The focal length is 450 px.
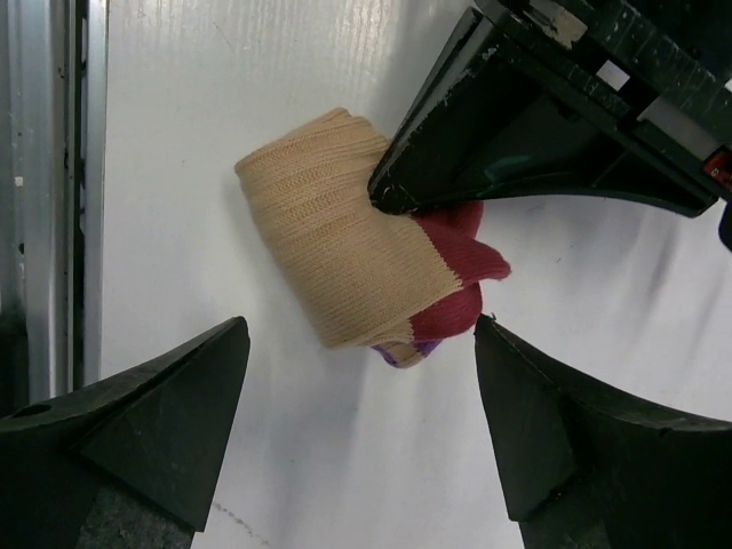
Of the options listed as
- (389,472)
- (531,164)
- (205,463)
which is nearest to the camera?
(205,463)

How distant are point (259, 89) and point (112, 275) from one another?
98 millimetres

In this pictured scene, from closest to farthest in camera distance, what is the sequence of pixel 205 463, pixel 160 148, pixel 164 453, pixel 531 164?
1. pixel 164 453
2. pixel 205 463
3. pixel 531 164
4. pixel 160 148

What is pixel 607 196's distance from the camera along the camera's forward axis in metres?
0.16

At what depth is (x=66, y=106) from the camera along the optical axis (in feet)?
0.54

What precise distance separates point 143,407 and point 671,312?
29.3cm

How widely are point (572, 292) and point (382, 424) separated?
128mm

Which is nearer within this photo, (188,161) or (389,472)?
(188,161)

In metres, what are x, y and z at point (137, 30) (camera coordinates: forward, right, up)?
(0.164, -0.088, 0.089)

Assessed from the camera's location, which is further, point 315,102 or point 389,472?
point 389,472

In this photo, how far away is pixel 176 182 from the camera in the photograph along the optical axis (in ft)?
0.60

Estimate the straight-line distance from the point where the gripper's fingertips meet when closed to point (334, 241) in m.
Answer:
0.03

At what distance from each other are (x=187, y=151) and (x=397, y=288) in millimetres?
102

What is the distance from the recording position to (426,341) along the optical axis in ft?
0.55

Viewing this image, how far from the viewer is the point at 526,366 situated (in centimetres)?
10.0

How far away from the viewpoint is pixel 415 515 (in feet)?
0.88

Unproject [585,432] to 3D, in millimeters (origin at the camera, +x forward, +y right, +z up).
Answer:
(69, 33, -25)

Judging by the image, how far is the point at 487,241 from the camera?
0.23 meters

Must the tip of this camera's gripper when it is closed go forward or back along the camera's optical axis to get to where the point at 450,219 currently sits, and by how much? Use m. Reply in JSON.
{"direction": "forward", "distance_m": 0.040}

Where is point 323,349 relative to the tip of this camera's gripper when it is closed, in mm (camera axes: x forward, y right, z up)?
(72, -20, -19)

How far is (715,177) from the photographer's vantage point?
136mm

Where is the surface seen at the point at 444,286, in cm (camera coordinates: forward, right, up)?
(16.1, 2.5, -0.5)

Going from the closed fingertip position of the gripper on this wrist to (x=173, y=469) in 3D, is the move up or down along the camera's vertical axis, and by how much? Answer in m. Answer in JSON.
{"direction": "down", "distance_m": 0.024}

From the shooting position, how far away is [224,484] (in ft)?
0.76

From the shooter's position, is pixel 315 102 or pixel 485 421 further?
pixel 485 421

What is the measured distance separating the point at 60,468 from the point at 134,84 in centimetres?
15.3

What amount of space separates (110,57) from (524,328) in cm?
22.7
